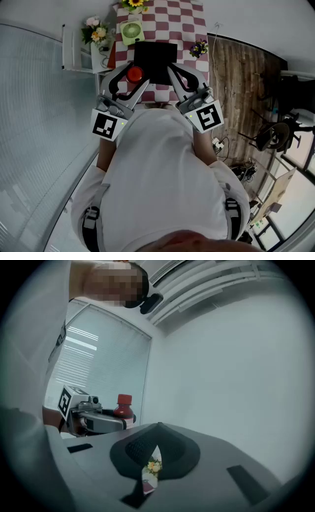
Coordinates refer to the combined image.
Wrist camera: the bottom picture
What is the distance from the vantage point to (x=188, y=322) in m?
0.87

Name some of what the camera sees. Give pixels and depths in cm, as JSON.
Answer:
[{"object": "bottle", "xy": [124, 405], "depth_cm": 14.9}]

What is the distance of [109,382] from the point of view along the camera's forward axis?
26.41 inches

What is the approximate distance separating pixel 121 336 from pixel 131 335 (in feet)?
0.46

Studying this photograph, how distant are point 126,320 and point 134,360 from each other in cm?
60.7

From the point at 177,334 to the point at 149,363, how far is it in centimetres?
65.7

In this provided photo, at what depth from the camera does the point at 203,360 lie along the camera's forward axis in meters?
0.64

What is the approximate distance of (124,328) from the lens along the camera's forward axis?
0.81 metres

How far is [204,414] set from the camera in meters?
0.54

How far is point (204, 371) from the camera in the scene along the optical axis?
624mm

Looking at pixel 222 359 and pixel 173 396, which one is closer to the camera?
pixel 222 359

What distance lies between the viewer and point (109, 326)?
2.237 feet

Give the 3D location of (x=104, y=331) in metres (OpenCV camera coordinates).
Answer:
(-0.625, -0.631, 0.653)

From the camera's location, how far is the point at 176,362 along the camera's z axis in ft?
2.96

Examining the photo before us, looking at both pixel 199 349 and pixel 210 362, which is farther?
pixel 199 349

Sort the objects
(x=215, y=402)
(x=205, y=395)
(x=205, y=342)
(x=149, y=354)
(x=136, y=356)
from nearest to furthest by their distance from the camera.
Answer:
(x=215, y=402)
(x=205, y=395)
(x=205, y=342)
(x=136, y=356)
(x=149, y=354)

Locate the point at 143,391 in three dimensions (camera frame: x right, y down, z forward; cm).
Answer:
(-16.8, 8.4, 87.1)

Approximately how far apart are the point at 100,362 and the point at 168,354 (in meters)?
0.88
